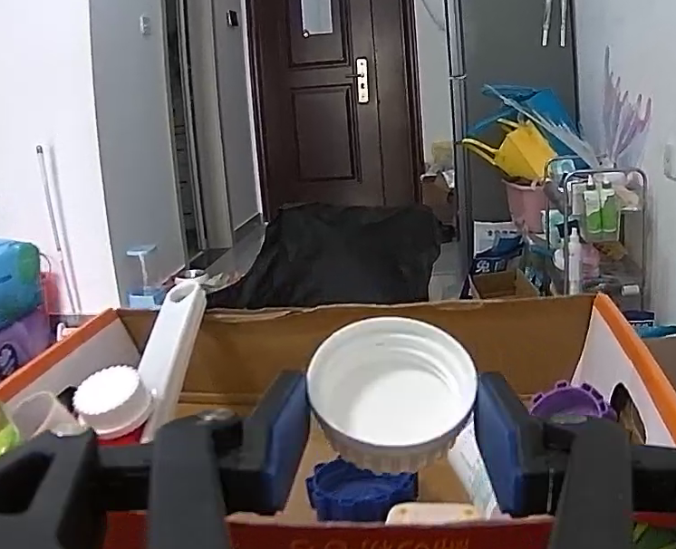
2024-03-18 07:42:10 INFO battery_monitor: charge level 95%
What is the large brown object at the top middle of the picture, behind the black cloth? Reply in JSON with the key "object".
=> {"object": "door"}
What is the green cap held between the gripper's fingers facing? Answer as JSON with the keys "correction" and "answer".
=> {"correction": "The cap held by the gripper is white, not green.", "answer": "Its open side is tilted up towards the camera."}
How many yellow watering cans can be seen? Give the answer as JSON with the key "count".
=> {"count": 1}
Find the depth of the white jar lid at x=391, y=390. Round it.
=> ~15cm
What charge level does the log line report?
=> The log line reports a charge level of 95%.
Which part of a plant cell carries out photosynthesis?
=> The chloroplast
